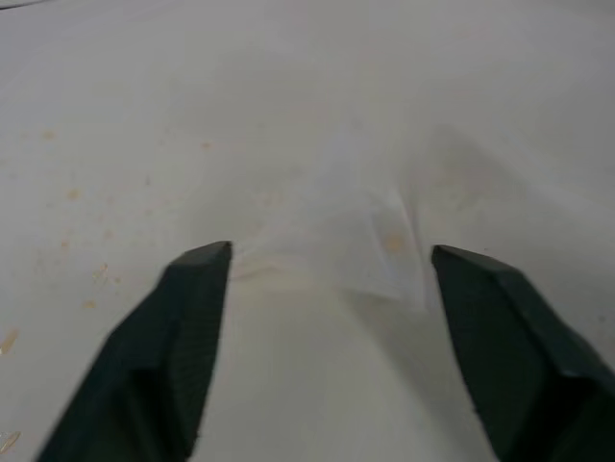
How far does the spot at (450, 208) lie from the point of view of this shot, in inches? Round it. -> 6 inches
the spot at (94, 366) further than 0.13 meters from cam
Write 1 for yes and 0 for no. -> 0
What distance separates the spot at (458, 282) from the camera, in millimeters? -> 88 millimeters
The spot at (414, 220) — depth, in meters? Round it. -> 0.15 meters
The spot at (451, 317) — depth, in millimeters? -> 91 millimeters
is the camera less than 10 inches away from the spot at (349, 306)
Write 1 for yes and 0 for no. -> 1
